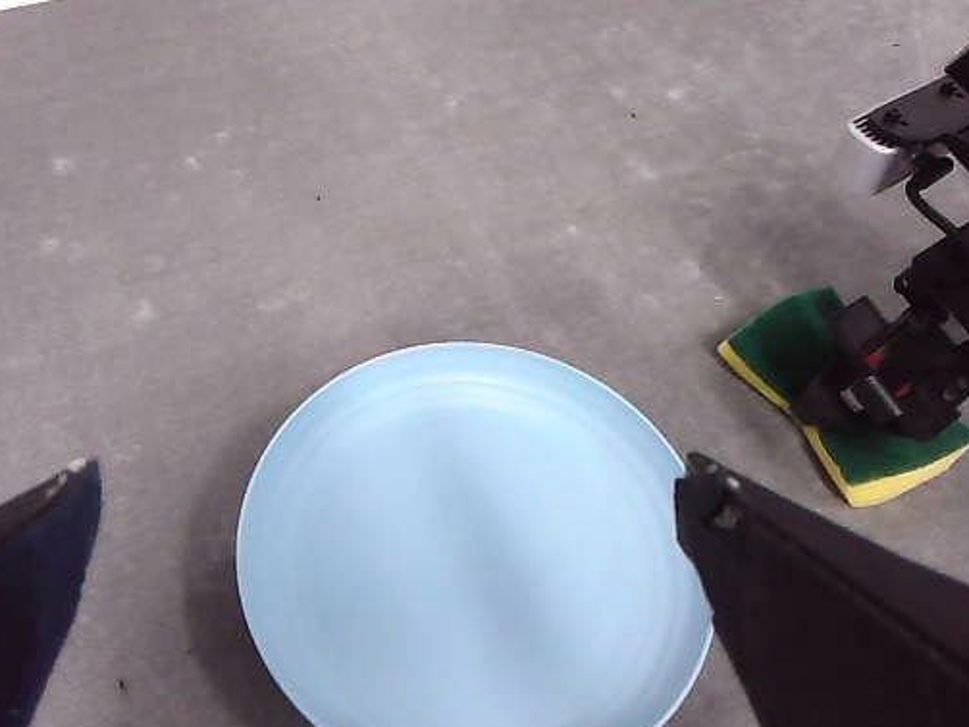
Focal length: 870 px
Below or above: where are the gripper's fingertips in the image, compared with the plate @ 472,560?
Above
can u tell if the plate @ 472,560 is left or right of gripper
Right
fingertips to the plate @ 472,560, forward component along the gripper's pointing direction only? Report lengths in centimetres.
21.0 cm
